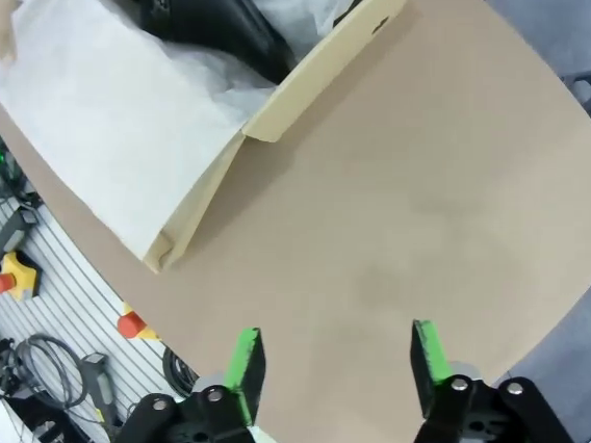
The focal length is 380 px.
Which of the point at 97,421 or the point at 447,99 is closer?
the point at 447,99

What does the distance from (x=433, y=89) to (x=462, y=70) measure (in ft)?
0.14

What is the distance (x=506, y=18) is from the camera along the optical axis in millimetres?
1083

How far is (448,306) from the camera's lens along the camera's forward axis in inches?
16.04

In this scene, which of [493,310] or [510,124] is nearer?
[510,124]

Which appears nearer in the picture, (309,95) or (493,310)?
(309,95)

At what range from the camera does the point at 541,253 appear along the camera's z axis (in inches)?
14.89

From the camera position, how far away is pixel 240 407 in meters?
0.10

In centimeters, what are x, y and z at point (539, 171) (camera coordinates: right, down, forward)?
(27.9, -5.8, 36.6)

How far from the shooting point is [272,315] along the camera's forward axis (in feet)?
1.47

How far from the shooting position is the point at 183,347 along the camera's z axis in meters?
0.48

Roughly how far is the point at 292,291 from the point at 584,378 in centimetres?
164.4

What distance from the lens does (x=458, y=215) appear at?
39.1 cm

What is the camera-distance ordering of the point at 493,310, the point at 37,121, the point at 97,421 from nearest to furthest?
the point at 37,121
the point at 493,310
the point at 97,421

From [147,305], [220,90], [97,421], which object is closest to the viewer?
[220,90]

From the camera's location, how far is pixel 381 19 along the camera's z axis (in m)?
0.33

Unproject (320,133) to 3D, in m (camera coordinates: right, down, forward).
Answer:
(0.028, -0.096, 0.406)

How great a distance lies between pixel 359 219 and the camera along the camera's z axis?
41.2cm

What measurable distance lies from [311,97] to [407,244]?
7.55 inches

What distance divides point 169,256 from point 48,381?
621 millimetres

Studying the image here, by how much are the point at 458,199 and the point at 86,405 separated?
0.84 meters

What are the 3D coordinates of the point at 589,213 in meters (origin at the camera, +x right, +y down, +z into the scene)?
(0.357, -0.009, 0.359)

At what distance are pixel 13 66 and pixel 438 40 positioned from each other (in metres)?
0.50
